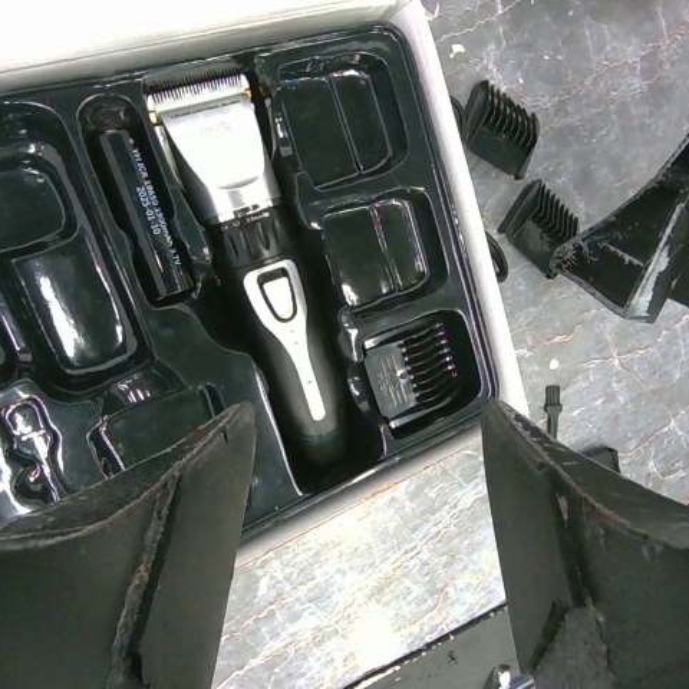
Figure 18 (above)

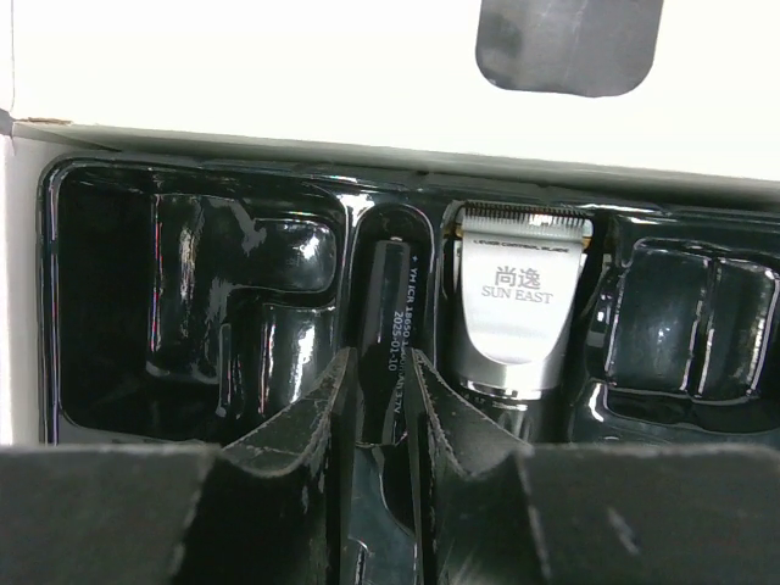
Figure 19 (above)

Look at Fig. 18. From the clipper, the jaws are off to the right as seen in the photo.
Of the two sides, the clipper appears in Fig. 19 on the right.
